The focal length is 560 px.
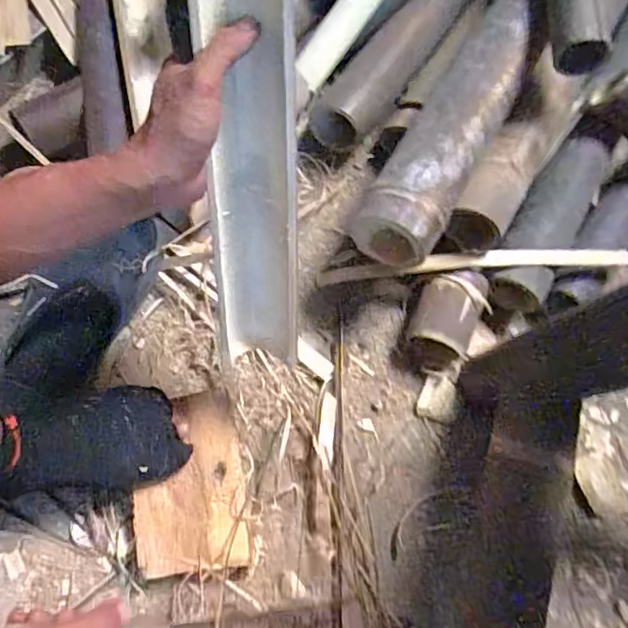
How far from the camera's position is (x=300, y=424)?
63.2cm

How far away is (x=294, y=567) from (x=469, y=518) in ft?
0.585

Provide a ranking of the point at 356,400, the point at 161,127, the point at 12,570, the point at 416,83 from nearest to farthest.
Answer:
the point at 161,127, the point at 12,570, the point at 356,400, the point at 416,83

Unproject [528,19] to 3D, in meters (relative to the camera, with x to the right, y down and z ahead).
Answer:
(0.236, -0.333, 0.651)

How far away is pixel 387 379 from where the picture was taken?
67.8 centimetres

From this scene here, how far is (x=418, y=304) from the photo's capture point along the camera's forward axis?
0.679 meters

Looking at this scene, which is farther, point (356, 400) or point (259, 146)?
point (356, 400)

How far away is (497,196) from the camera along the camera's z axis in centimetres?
63.8

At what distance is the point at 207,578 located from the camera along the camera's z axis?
529 mm

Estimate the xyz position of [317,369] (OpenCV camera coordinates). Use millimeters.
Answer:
(0, 61, 656)

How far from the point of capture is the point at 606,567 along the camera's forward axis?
657 millimetres

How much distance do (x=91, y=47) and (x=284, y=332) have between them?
43.6 centimetres

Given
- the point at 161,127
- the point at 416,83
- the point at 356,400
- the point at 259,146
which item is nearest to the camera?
the point at 161,127

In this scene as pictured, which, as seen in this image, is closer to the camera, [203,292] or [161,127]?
[161,127]

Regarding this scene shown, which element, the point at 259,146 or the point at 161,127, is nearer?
the point at 161,127

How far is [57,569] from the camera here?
0.533m

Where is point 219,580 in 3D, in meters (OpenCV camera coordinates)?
(-0.092, 0.246, 0.533)

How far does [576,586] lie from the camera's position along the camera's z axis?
2.114 ft

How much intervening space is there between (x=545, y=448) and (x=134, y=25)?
0.639 m

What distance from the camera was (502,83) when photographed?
634mm

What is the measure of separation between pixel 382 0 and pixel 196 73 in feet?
1.708

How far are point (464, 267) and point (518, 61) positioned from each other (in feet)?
0.771

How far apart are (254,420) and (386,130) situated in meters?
0.397
